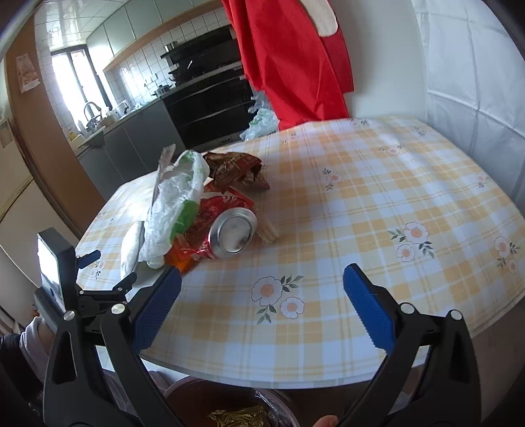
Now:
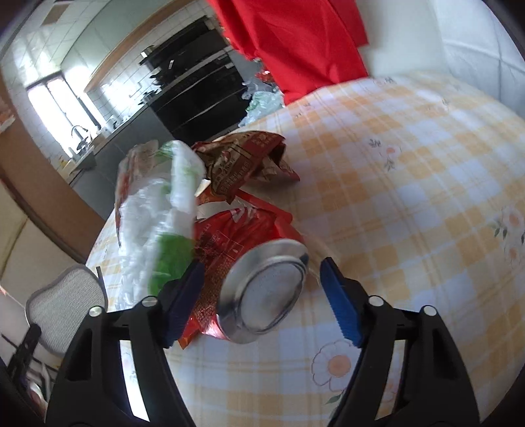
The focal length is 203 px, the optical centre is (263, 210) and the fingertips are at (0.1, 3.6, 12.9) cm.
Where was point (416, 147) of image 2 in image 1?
[354, 177]
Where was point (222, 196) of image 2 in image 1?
[219, 188]
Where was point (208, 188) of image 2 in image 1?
[211, 183]
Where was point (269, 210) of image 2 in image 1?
[244, 198]
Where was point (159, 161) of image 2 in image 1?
[183, 161]
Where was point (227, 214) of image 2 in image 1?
[220, 197]
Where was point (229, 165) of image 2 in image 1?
[226, 171]
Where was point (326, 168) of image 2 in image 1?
[288, 183]
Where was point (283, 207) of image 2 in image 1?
[253, 201]
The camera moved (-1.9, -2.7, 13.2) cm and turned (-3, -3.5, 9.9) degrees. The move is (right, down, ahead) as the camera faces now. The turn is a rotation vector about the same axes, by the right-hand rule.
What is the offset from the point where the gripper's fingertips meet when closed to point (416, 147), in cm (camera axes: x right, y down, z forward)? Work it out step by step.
Same point in image 1: (354, 177)
Lens distortion: too large to triangulate
Estimated depth: about 18.7 cm
Right of the camera: about 18.8 cm
Down from the camera: about -7.7 cm
From the fingertips = (right, down, depth) - fingertips = (18.8, -7.7, 18.7) - (0.1, 3.6, 12.9) = (18.7, -11.3, 5.8) cm
Between the fingers? no
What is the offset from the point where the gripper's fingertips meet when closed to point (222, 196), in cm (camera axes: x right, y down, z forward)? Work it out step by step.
Same point in image 1: (219, 188)
Lens distortion: too large to triangulate
Estimated depth: about 19.5 cm
Right of the camera = (x - centre x) * depth / focal length = (222 - 263) * 19.5 / 203 = -3.9 cm
Down from the camera = (y - centre y) * depth / focal length = (196 - 210) * 19.5 / 203 = -1.3 cm
From the fingertips = (right, down, depth) - fingertips = (-3.9, -1.3, 19.5) - (0.1, 3.6, 12.9) = (-4.0, -4.9, 6.6) cm
Between the fingers? no
